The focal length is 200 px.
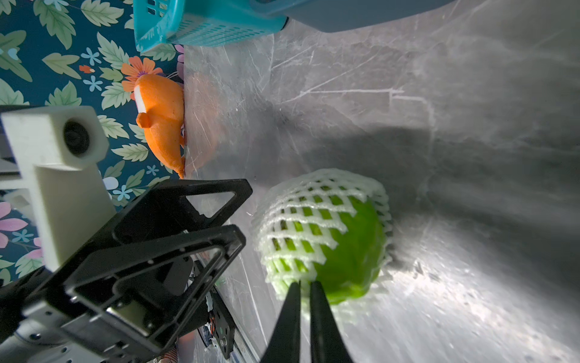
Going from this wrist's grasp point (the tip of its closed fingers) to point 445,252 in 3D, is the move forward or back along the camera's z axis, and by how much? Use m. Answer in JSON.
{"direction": "forward", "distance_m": 0.025}

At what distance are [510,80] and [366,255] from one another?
105 mm

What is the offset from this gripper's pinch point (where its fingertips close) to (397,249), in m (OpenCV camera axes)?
(0.067, -0.004, 0.045)

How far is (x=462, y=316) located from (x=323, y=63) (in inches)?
7.57

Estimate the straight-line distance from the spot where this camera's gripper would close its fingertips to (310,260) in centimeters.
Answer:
1.5

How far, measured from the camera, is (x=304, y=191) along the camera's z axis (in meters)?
0.118

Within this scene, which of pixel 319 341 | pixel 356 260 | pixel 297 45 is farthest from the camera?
pixel 297 45

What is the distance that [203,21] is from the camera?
0.555 feet

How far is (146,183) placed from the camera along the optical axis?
1.887 ft

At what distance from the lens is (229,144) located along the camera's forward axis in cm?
33.1

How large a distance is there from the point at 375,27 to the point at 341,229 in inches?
5.28

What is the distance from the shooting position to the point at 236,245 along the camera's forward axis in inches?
5.48

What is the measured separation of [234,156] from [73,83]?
0.440 m

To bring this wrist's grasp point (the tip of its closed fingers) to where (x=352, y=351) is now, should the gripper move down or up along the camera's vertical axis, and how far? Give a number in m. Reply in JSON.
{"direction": "down", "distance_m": 0.089}

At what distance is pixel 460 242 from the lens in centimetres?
11.5

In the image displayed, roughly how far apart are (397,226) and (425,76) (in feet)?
0.297

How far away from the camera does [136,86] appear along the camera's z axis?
0.447 metres

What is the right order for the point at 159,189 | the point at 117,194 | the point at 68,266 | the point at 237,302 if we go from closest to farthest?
1. the point at 68,266
2. the point at 159,189
3. the point at 237,302
4. the point at 117,194

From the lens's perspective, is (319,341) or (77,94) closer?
(319,341)

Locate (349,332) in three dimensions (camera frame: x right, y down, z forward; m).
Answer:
(0.043, 0.125, 0.174)

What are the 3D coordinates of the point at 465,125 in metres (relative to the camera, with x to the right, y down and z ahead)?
(0.090, -0.026, 0.110)

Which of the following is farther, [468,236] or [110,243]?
[110,243]

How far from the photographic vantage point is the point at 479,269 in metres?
0.109

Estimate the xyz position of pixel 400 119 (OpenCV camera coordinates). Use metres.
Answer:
(0.067, -0.035, 0.134)

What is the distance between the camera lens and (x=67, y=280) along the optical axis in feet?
0.350

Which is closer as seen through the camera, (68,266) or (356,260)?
(356,260)

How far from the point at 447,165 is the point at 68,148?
0.218 metres
